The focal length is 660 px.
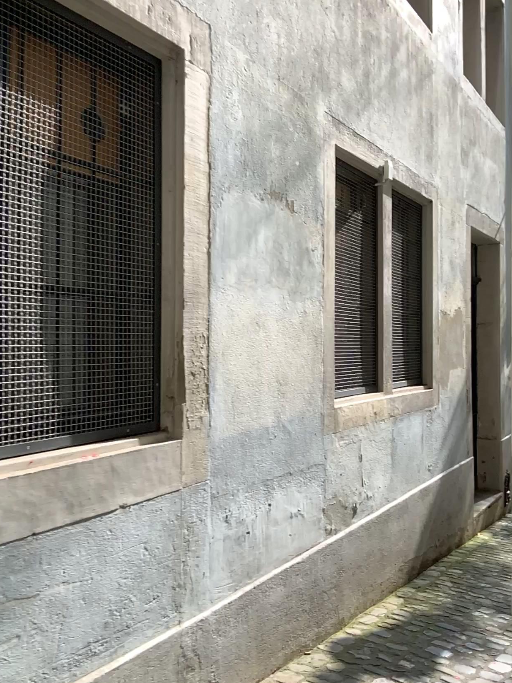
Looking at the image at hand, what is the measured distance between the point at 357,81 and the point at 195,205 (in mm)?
1696

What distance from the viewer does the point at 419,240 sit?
4552 millimetres

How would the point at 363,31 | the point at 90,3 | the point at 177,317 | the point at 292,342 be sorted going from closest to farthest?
the point at 90,3
the point at 177,317
the point at 292,342
the point at 363,31

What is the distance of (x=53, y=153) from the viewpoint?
195 centimetres

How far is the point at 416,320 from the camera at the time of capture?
453 centimetres

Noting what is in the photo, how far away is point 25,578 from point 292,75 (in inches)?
87.2

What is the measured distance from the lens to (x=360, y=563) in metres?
3.46

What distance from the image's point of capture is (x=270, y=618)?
8.73 ft

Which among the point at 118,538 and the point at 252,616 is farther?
the point at 252,616

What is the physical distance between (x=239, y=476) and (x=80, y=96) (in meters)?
1.43

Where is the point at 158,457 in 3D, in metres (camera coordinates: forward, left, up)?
(2.10, 0.31, -0.36)

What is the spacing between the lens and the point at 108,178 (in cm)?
209

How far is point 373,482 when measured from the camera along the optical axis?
12.0 feet

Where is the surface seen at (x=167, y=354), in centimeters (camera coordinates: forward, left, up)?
(219, 29, -4)

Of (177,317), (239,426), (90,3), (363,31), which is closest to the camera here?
(90,3)

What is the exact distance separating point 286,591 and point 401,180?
8.22 feet

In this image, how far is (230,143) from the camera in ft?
7.93

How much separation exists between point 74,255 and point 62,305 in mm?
153

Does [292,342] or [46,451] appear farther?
[292,342]

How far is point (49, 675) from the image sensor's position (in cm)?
174

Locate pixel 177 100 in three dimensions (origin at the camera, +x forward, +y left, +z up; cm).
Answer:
(219, 26, 80)

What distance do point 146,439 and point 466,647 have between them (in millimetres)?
1923

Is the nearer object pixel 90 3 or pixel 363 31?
pixel 90 3
